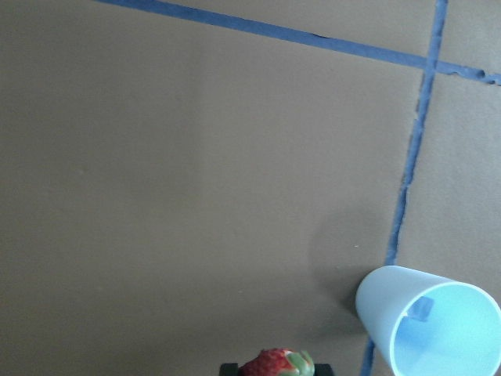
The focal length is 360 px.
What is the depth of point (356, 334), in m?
0.305
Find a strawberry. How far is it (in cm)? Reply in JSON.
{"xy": [275, 362], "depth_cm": 14.8}
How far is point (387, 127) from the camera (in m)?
0.300
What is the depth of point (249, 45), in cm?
28.7
